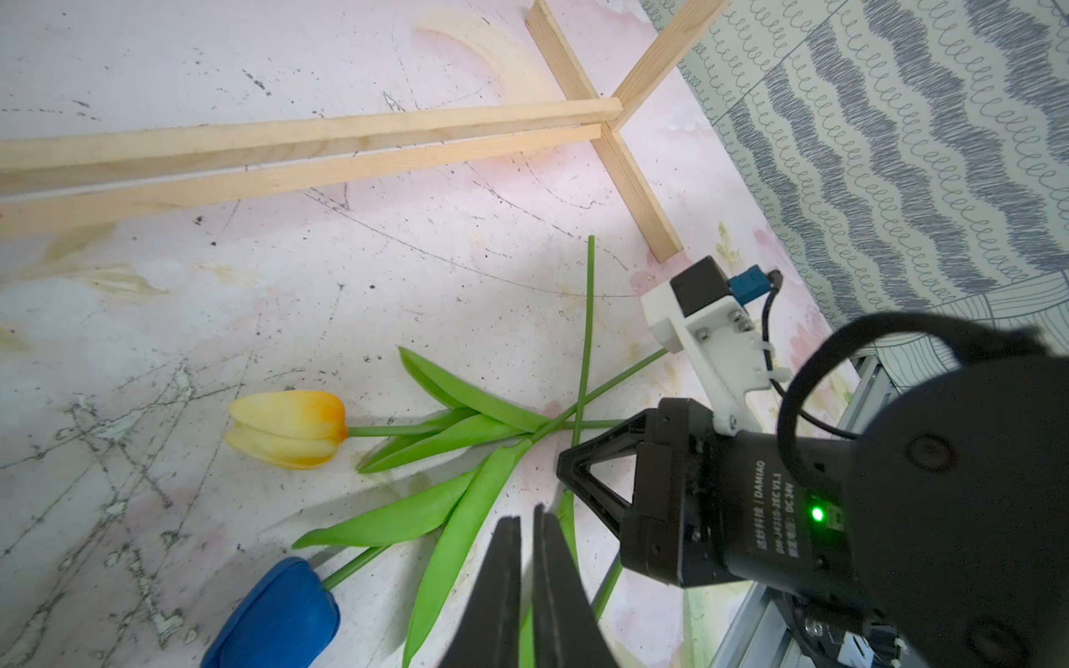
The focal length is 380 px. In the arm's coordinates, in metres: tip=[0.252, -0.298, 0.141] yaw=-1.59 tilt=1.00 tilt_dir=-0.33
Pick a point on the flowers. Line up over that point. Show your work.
Flowers: at (462, 431)
Going straight down, the gripper lands at: (429, 530)
Offset right in the image ≈ 0.013 m
Offset up in the image ≈ 0.046 m
Image right, in the arm's axes = (cos(yaw), sin(yaw)) = (cos(-1.59), sin(-1.59)) = (-0.019, -1.000)
Image up, in the arm's axes = (-sin(yaw), cos(yaw)) = (1.000, -0.019)
Move = offset right × image right + offset up × image up = 0.013 × (-0.019, -1.000) + 0.046 × (1.000, -0.019) = (0.046, -0.014) m
Goal = tip + move = (0.252, -0.298) + (0.046, -0.014) = (0.298, -0.312) m
Distance to move = √(0.046² + (-0.014)²) = 0.048 m
Lined up before the move (within 0.02 m)? 0.048 ≥ 0.02, so no
